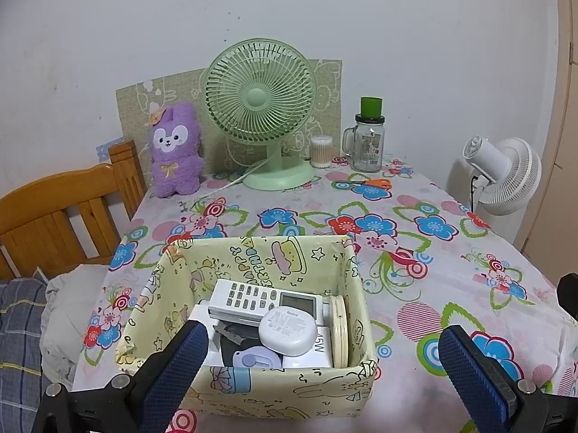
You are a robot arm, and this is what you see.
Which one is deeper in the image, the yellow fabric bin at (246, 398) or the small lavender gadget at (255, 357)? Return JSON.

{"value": "small lavender gadget"}

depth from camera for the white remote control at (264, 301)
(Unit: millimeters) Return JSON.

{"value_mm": 284}

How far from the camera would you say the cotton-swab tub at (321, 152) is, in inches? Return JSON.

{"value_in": 26.8}

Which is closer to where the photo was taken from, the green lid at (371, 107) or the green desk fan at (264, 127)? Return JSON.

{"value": "green desk fan"}

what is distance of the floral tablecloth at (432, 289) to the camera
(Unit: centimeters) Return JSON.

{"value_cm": 35.0}

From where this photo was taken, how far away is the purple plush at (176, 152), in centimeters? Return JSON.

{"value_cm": 54.2}

